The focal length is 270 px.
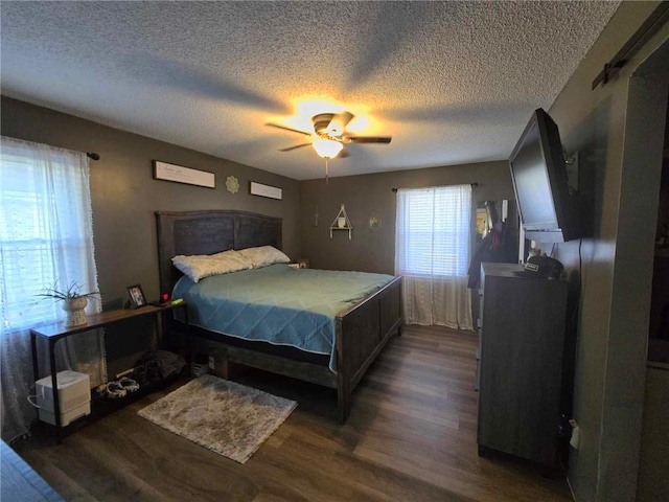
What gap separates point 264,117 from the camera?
2.26m

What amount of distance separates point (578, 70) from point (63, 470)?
3.89 meters

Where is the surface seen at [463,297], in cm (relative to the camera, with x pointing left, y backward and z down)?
(-189, -393, 68)

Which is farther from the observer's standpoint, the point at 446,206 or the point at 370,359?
the point at 446,206

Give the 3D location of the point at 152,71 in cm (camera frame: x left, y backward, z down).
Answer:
(110, -162, -108)

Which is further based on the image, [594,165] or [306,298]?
[306,298]

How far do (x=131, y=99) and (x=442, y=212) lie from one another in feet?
12.3

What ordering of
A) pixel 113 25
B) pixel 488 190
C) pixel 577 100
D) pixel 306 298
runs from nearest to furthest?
pixel 113 25 → pixel 577 100 → pixel 306 298 → pixel 488 190

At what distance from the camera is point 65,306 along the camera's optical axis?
202 centimetres

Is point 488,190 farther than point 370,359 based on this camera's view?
Yes

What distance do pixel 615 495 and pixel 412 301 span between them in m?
3.11

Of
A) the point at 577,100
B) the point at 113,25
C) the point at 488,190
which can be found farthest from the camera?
the point at 488,190

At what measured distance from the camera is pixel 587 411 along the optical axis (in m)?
1.33

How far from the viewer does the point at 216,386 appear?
251cm

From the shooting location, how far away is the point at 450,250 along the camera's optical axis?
157 inches

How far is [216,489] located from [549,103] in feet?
11.1

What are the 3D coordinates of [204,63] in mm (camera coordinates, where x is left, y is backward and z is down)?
(743, -1536, -1071)

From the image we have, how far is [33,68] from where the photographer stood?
160 centimetres

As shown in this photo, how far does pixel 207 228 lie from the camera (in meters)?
3.38

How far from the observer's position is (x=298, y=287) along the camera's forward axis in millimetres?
2906

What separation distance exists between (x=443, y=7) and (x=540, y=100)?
135 centimetres

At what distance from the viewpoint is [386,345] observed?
11.1 ft

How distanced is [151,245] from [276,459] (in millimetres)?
2368
